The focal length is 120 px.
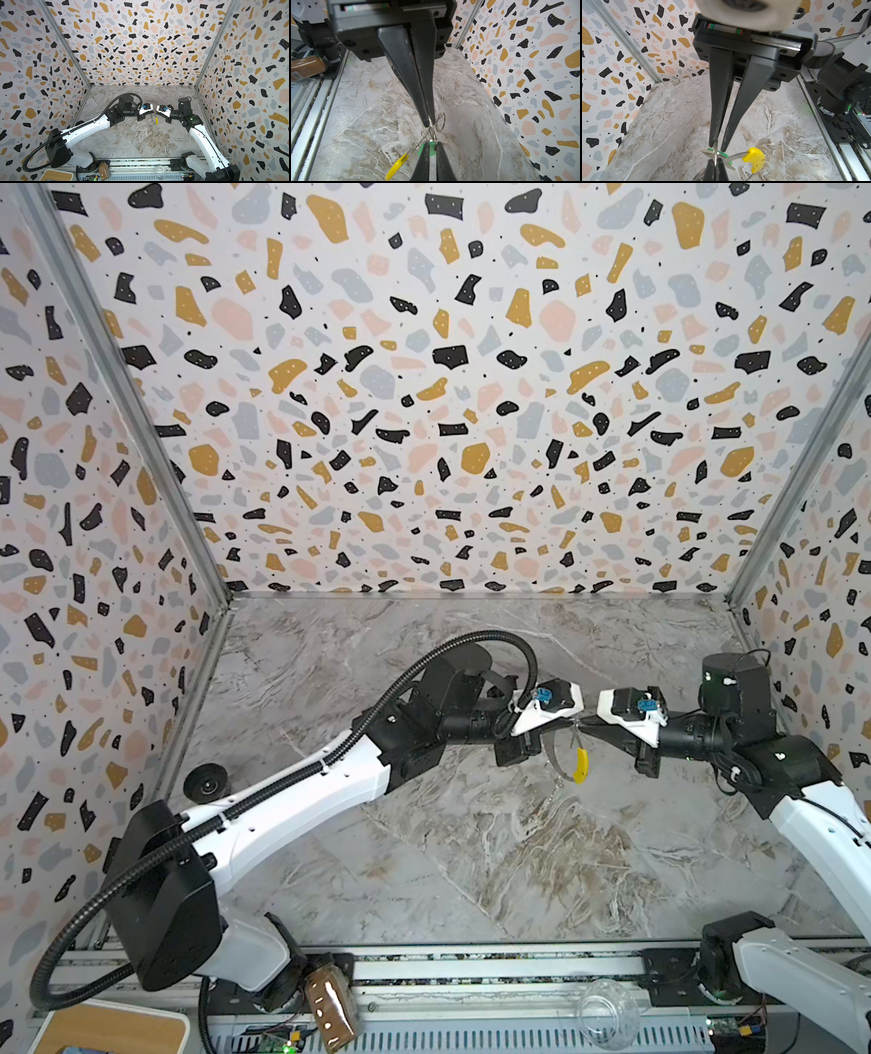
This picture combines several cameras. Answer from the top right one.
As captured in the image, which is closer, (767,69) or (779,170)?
(767,69)

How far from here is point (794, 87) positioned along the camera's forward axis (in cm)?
46.0

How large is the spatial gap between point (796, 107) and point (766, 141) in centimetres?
14.6

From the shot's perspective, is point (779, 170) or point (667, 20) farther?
point (667, 20)

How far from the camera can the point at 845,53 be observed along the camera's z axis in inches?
11.59

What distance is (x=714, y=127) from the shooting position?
0.103 metres

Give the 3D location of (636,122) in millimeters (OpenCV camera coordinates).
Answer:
(-422, 139, 521)

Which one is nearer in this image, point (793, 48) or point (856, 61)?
point (793, 48)

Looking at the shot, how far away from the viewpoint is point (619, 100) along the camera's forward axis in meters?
0.511

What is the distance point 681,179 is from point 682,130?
15.3 centimetres

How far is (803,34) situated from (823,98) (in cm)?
33.9

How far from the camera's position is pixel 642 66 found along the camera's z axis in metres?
0.653

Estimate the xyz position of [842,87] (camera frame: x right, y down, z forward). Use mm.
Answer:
(245, -4, 287)

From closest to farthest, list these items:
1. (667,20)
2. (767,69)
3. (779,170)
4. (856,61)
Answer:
(767,69), (856,61), (779,170), (667,20)

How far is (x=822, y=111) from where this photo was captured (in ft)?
1.227

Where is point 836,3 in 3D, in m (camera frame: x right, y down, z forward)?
(0.391, -0.291, 0.500)

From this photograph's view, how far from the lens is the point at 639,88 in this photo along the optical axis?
0.620 metres

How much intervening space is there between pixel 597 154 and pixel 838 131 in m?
0.785

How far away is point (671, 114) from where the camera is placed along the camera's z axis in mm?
502

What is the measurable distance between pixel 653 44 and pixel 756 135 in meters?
0.623

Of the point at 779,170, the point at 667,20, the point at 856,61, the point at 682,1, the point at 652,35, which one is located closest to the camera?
the point at 856,61

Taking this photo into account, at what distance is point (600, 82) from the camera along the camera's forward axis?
448 millimetres
